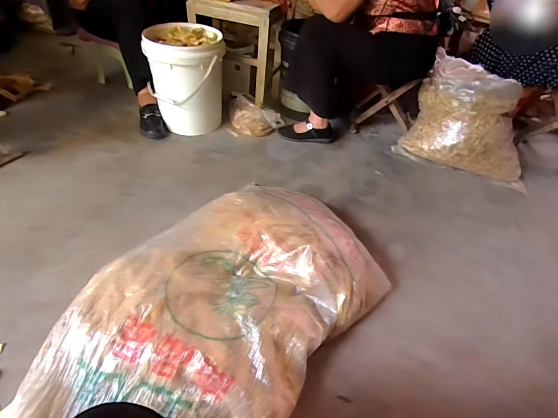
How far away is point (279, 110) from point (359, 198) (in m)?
0.794

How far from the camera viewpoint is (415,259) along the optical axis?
39.03 inches

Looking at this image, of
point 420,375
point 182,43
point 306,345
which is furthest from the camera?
point 182,43

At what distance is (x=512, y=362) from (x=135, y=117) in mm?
1581

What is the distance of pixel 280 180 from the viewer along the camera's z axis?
1.245 metres

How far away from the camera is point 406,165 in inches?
54.73

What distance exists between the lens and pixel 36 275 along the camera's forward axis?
83.7cm

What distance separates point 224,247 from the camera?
2.664ft

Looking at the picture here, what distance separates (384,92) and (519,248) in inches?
33.28

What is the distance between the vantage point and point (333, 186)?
1209 mm

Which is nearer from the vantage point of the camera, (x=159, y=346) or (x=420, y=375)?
(x=159, y=346)

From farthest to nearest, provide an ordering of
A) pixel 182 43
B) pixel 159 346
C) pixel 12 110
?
pixel 12 110 > pixel 182 43 > pixel 159 346

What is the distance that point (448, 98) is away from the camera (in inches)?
50.92

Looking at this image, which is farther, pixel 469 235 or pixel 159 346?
pixel 469 235

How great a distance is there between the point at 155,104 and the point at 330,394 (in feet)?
4.157

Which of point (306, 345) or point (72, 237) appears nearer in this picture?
point (306, 345)

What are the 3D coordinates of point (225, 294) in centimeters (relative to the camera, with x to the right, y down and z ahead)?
(-11.6, 18.6, 72.2)

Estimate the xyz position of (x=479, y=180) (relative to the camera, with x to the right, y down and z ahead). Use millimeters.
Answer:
(819, -115, 1350)

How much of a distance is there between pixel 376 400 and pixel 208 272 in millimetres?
463

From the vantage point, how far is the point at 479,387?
729mm

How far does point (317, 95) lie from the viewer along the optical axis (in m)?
1.385

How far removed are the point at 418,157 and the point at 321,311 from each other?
0.911 meters

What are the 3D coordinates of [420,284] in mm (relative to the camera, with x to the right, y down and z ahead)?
(388, 206, 906)
